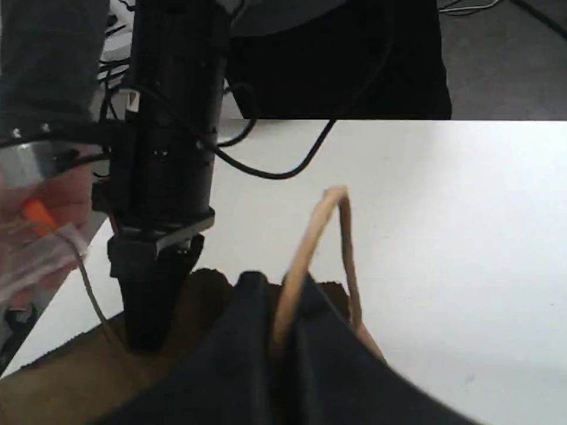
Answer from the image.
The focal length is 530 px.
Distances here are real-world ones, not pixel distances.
est. distance the spot at (358, 42) to the spot at (456, 353) ... 45.5 cm.
est. distance the spot at (377, 163) to the spot at (460, 38) ... 185.1 cm.
est. distance the spot at (192, 329) to the spot at (156, 256) ... 5.4 cm.
